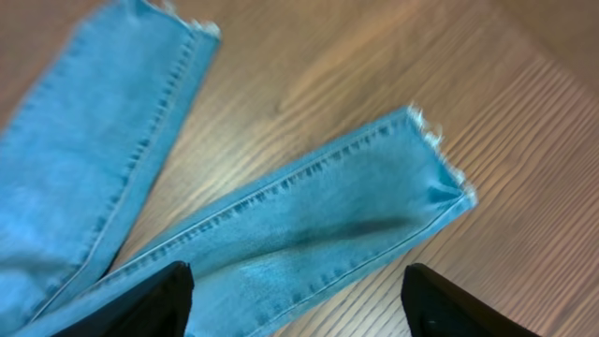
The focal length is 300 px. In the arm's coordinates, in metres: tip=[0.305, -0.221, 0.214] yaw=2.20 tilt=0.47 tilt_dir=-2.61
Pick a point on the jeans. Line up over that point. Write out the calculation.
Jeans: pixel (311, 227)
Where the gripper would land: (287, 209)
Error right in the picture ≈ 0.026 m
Error up in the picture ≈ -0.019 m
Picture right, in the arm's axes = (cos(yaw), sin(yaw)) = (cos(2.20), sin(2.20)) = (-0.589, 0.808)
Picture up, in the arm's axes = (-sin(yaw), cos(yaw)) = (-0.808, -0.589)
Move = error right × picture right + error up × picture up = 0.026 × (-0.589, 0.808) + (-0.019) × (-0.808, -0.589) = (0.000, 0.032) m
Goal = tip + move = (0.305, -0.221) + (0.000, 0.032) = (0.305, -0.189) m
Length of the move = √(0.000² + 0.032²) = 0.032 m
Lined up before moving (within 0.02 m)? 0.032 ≥ 0.02, so no
